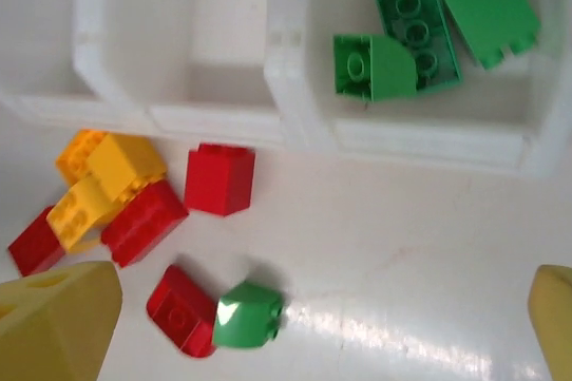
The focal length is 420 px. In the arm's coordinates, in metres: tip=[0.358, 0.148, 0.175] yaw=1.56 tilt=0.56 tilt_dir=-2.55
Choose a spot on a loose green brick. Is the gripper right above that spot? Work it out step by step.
Loose green brick: pixel (246, 317)
Where the gripper would land: (415, 190)
Gap right in the image: about -0.101 m
Gap up in the image: about -0.083 m
Image right, in the arm's axes = (cos(yaw), sin(yaw)) = (cos(1.56), sin(1.56)) = (0.011, 1.000)
Image up, in the arm's axes = (-sin(yaw), cos(yaw)) = (-1.000, 0.011)
Move = gap right * image right + gap up * image up = -0.101 * (0.011, 1.000) + (-0.083) * (-1.000, 0.011) = (0.082, -0.102) m
Goal = tip + move = (0.358, 0.148) + (0.082, -0.102) = (0.440, 0.046) m
Length of the move = sqrt(0.082^2 + (-0.102)^2) = 0.131 m
Lined up (within 0.02 m)? 0.131 >= 0.02, so no
